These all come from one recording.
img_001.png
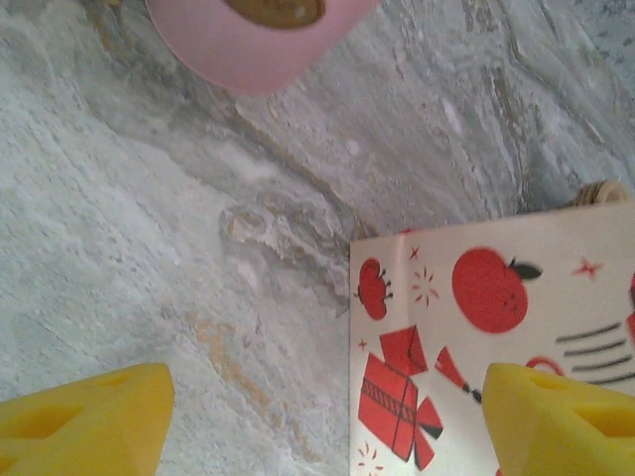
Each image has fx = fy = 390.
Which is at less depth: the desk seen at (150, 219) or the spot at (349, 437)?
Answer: The nearer one is the desk seen at (150, 219).
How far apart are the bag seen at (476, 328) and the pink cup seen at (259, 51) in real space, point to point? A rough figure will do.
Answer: Approximately 0.16 m.
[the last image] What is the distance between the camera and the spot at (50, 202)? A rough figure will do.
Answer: It's about 0.18 m away.
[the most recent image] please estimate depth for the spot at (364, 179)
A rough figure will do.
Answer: It's 0.28 m away.
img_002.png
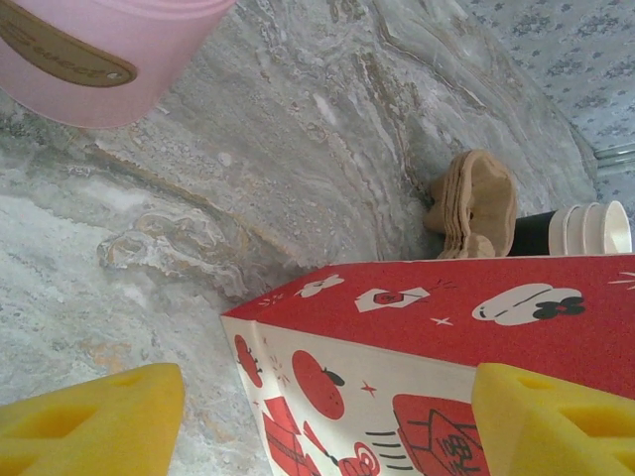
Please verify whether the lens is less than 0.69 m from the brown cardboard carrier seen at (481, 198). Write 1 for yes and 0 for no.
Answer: 1
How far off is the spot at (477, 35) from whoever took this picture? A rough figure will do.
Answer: Estimated at 0.53 m.
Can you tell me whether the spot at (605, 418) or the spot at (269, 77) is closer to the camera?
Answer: The spot at (605, 418), I think.
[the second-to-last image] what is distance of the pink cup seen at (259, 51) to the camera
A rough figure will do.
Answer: Roughly 0.18 m from the viewpoint.
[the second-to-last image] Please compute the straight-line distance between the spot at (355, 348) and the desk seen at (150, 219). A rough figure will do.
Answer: 0.15 m or so.
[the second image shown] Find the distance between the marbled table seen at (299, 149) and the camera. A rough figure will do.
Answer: Roughly 0.34 m from the viewpoint.
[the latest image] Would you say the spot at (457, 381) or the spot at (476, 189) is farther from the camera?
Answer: The spot at (476, 189) lies farther out.
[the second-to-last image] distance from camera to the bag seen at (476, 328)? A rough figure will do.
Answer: The camera is 0.18 m from the bag seen at (476, 328).
